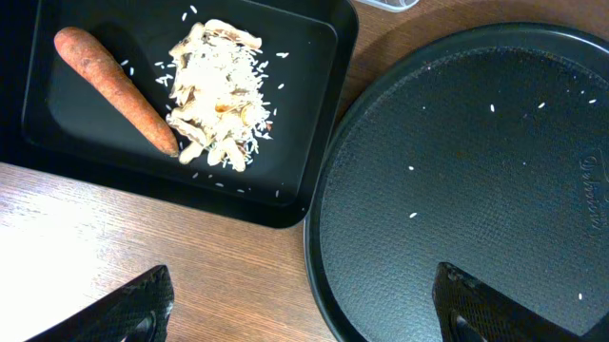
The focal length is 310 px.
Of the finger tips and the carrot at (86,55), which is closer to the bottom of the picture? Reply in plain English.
The finger tips are closer to the bottom edge than the carrot at (86,55).
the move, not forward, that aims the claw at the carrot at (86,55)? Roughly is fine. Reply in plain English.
You'd go 0.17 m to the left and 0.05 m up.
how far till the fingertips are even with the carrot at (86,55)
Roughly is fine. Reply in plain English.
Around 0.18 m to go.
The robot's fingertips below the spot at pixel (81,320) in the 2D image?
No.
